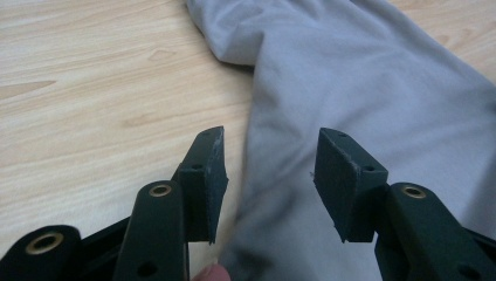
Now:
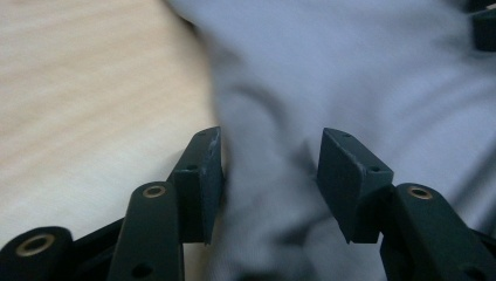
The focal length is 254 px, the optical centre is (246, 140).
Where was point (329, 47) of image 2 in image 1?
hidden
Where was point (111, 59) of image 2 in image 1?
hidden
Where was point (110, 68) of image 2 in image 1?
hidden
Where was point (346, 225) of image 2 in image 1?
on the gripper
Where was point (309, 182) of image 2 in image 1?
moved
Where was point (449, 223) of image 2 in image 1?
on the gripper
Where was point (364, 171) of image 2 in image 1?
on the gripper
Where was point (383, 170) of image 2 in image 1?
on the gripper
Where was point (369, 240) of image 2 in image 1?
on the gripper
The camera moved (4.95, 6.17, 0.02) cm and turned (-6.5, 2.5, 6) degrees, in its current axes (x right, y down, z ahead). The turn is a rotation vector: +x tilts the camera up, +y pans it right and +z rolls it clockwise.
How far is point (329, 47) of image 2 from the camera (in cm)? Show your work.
Same point in image 1: hidden, so can't triangulate
Estimated depth: about 15.7 cm
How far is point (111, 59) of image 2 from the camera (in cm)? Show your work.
Same point in image 1: hidden, so can't triangulate
Estimated depth: about 14.1 cm
